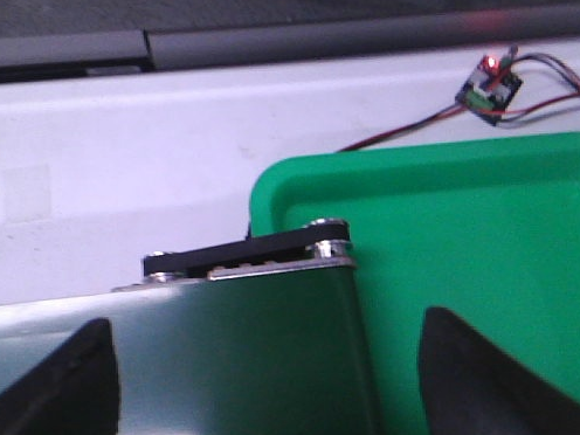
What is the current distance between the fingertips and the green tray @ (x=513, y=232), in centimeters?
31.7
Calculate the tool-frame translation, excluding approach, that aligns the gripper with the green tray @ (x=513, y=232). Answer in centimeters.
right by 16.2, down by 8.5
